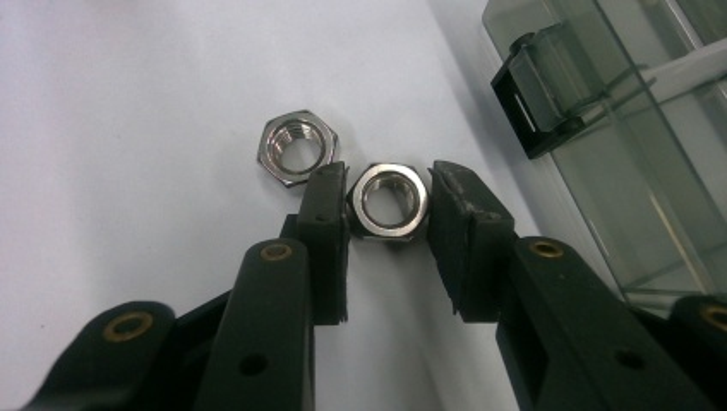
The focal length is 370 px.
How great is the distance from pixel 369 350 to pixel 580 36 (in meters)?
0.092

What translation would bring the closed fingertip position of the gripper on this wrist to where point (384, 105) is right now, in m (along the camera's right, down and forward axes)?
(-0.002, -0.040, 0.004)

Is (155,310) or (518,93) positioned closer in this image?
(155,310)

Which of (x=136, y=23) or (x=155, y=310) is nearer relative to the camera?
(x=155, y=310)

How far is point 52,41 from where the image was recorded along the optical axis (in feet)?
0.395

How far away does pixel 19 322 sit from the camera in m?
0.103

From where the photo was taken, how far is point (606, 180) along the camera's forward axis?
9.3cm

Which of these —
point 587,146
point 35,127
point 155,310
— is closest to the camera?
point 155,310

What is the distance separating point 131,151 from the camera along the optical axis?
0.113 m

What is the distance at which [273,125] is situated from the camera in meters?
0.102

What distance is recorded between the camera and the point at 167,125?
0.115m

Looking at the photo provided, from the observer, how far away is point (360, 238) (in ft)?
0.333

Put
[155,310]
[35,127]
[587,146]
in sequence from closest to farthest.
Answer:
1. [155,310]
2. [587,146]
3. [35,127]

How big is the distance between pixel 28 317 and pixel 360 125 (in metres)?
0.109

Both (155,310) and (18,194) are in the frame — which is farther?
(18,194)

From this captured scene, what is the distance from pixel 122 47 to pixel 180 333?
0.105 metres

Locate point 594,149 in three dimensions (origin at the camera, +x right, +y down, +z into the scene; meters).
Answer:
(0.057, -0.014, 0.091)

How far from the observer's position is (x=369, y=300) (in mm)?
105

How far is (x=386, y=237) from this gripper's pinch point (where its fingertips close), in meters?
0.023

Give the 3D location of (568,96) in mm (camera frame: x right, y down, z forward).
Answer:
(48, -25, 85)

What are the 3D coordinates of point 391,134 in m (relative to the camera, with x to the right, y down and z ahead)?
(0.009, -0.022, 0.115)

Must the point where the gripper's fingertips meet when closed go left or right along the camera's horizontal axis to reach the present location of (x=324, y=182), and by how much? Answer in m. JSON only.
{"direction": "left", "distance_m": 0.018}

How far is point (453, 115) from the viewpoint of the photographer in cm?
11.6

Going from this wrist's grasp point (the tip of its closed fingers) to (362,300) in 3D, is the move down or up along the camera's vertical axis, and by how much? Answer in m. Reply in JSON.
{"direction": "down", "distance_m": 0.018}

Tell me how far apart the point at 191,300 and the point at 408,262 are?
0.206ft
